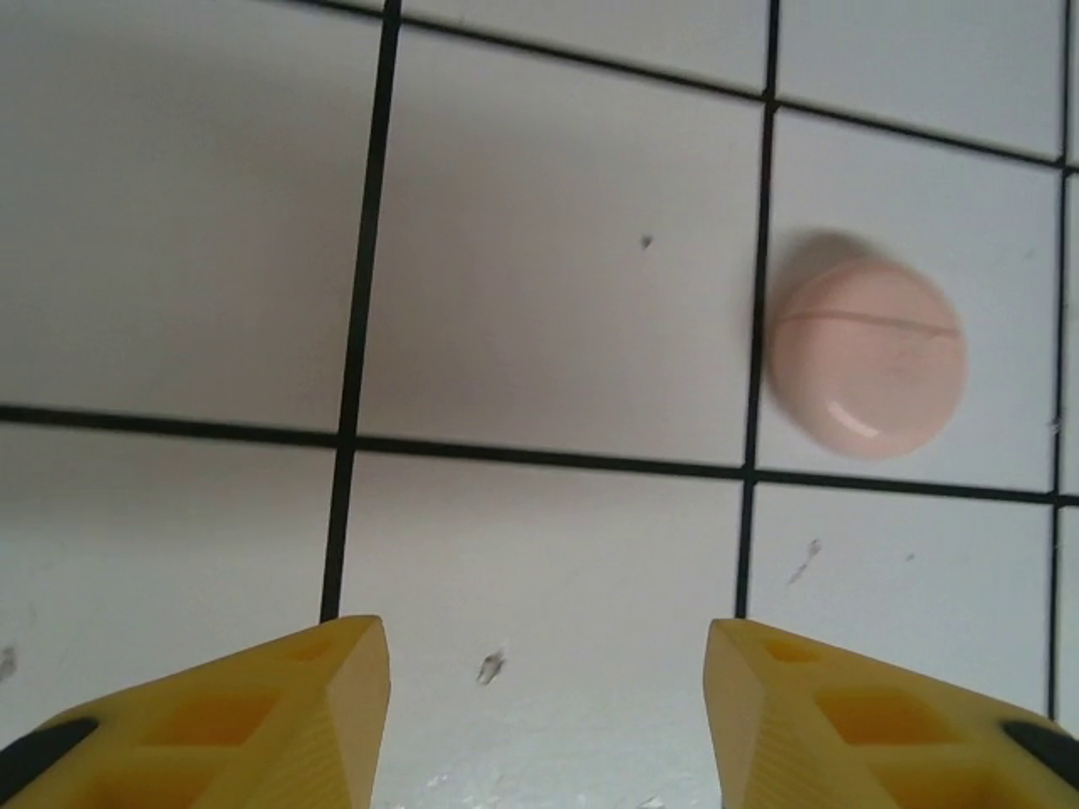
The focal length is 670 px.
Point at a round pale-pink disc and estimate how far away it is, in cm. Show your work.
Location: (869, 349)
Edges: (789, 295), (946, 420)
Size in the image = sqrt((946 - 789)**2 + (420 - 295)**2) = 201 px
Real size ~ 5.0 cm
Distance from the camera = focal length * real size / size in the image = 670 * 5.0 / 201 = 16.7 cm
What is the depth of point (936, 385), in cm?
16.3
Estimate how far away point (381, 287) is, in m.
0.152
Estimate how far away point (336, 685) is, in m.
0.071
